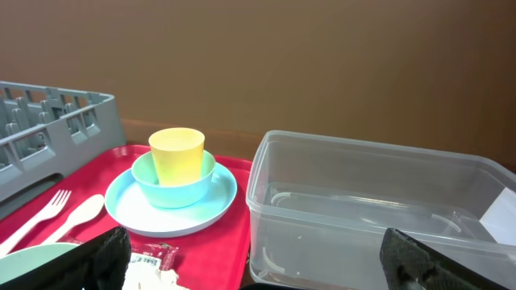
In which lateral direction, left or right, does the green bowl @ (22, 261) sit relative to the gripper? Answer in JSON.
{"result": "left"}
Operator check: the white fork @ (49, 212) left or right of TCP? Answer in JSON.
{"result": "left"}
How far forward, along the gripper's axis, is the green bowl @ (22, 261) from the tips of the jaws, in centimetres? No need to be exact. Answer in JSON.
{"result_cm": 10}
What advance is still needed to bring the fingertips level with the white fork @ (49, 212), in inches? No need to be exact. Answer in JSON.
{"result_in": 8}
